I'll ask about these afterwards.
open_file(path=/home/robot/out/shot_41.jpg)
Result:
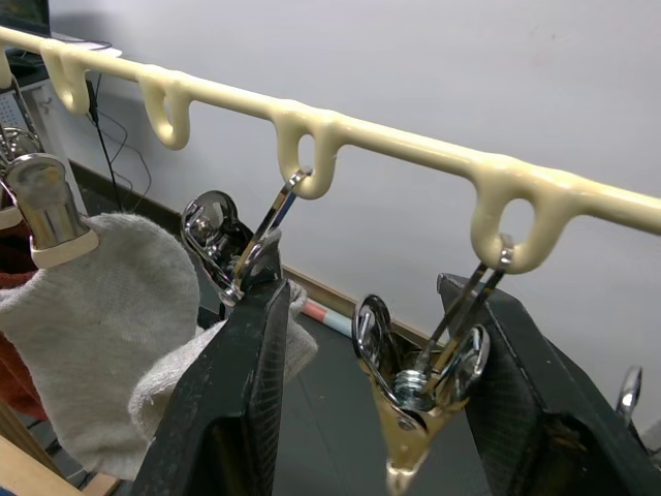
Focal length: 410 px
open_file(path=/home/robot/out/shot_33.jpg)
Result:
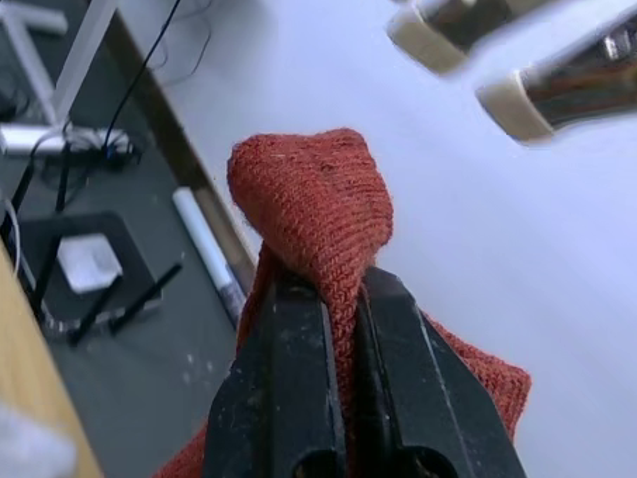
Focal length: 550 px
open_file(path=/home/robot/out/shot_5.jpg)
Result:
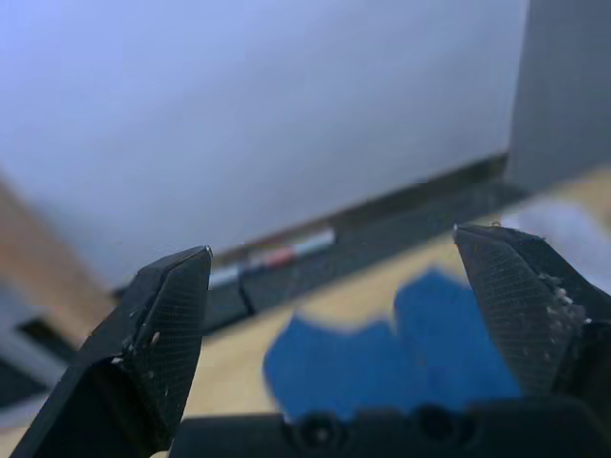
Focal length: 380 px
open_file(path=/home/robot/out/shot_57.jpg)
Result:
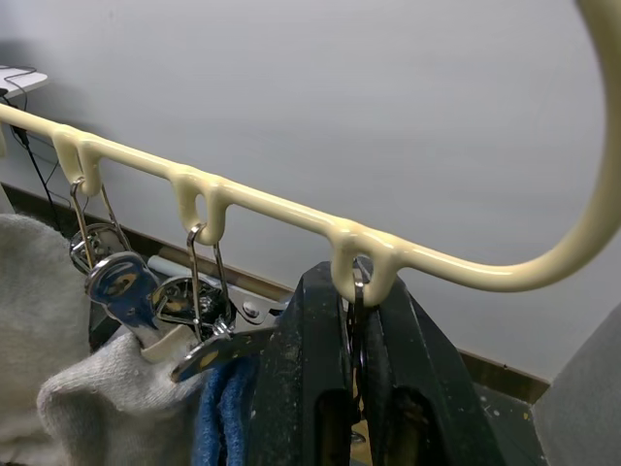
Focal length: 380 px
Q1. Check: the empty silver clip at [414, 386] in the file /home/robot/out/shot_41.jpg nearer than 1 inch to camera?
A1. no

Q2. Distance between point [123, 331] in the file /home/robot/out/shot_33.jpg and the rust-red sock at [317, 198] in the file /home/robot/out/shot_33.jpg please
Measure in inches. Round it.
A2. 40

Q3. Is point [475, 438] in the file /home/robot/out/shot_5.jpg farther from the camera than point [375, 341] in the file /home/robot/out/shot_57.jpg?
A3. no

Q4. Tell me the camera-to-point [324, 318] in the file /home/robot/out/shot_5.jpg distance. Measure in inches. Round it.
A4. 11

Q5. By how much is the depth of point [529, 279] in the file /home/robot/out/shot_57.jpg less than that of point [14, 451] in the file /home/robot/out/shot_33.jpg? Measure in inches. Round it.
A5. 5

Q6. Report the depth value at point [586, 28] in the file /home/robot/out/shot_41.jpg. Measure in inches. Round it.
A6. 23

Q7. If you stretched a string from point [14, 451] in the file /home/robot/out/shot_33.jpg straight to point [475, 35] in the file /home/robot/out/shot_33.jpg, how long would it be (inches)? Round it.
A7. 8

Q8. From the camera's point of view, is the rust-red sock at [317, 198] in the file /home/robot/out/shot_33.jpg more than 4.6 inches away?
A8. no

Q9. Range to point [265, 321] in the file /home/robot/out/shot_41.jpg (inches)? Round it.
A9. 3

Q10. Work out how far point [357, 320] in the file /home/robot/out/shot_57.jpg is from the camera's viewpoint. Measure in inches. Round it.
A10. 3

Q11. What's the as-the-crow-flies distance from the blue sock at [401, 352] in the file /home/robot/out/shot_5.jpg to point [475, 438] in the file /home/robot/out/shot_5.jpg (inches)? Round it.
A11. 8

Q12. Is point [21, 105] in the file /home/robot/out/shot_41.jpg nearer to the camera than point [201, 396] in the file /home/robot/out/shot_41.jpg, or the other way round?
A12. point [201, 396] in the file /home/robot/out/shot_41.jpg

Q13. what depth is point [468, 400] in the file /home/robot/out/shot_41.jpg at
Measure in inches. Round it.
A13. 3

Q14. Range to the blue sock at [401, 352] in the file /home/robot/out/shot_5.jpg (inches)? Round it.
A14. 10

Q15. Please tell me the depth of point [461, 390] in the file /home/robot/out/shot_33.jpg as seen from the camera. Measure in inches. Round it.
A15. 3

